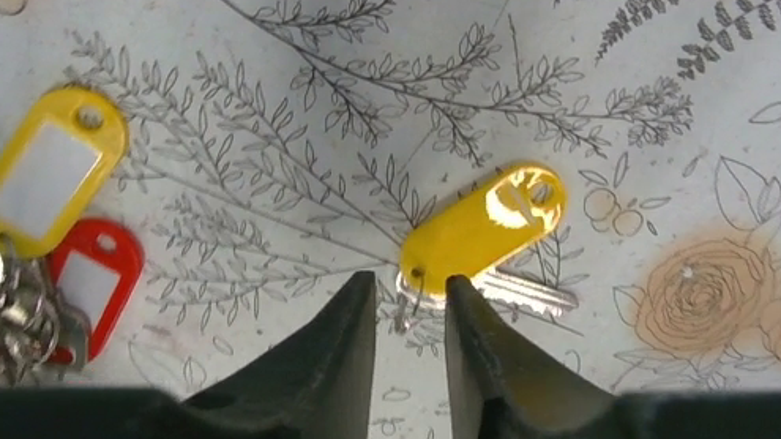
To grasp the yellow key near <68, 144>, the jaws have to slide left.
